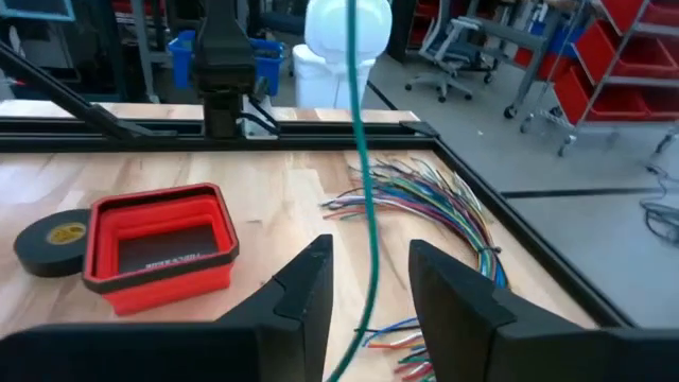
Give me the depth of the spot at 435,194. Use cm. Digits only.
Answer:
47.4
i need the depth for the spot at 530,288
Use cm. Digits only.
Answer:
37.2
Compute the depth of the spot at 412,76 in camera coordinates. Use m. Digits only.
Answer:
3.902
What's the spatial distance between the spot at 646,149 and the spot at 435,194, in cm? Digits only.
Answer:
359.8
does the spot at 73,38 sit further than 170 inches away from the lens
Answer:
No.
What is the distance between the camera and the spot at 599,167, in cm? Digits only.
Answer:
254.6
